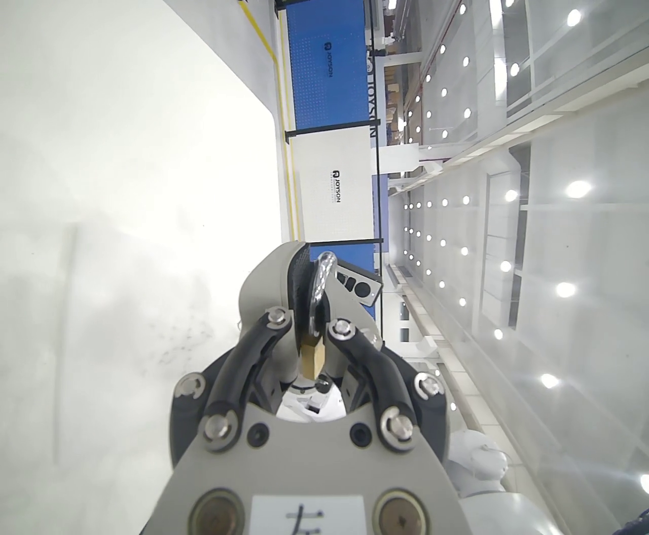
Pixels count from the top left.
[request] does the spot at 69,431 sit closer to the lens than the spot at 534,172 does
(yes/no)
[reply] Yes
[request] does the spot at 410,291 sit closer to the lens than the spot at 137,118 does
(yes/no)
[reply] No
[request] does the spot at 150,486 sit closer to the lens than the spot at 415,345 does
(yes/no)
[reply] Yes
